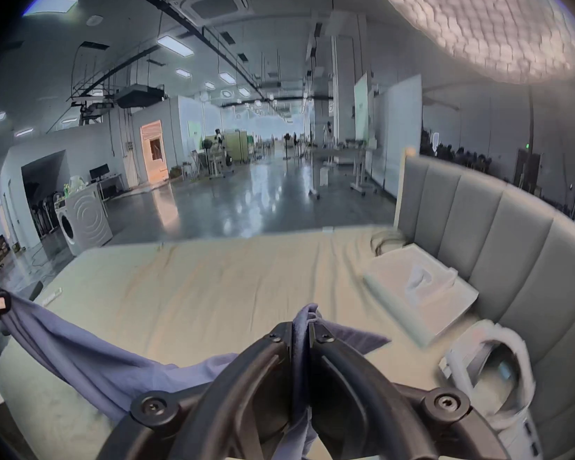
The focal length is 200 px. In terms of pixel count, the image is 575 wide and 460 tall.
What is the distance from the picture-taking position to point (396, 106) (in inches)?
89.65

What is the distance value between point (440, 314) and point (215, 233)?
83.12 inches

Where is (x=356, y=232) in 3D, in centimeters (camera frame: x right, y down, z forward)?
(29.6, 1.1, 81.9)

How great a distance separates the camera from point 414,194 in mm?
651

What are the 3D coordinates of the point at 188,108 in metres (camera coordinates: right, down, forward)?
(-3.293, -4.023, 5.294)

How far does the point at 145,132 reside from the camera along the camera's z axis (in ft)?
17.206

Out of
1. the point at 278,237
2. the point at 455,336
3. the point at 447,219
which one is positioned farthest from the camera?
the point at 278,237

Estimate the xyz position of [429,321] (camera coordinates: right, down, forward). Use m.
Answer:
(0.297, 0.190, 0.316)

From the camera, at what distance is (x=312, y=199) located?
282.7cm

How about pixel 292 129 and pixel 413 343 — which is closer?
pixel 413 343

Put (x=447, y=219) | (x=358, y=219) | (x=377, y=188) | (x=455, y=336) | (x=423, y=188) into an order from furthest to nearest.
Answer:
(x=377, y=188) → (x=358, y=219) → (x=423, y=188) → (x=447, y=219) → (x=455, y=336)

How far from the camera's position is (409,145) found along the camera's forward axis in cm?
209.7

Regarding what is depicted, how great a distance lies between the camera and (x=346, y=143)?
2.954 meters

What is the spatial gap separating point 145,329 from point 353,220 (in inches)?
80.36

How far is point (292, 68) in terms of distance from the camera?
5206mm

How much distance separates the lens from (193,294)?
1.775ft

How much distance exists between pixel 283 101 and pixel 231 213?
191.57 inches

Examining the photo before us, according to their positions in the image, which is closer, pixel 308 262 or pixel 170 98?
pixel 308 262

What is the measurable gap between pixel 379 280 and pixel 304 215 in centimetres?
188.6

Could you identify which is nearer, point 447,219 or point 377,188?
point 447,219

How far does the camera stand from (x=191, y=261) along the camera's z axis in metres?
0.704

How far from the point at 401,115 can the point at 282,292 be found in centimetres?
291.0

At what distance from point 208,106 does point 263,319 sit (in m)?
7.098
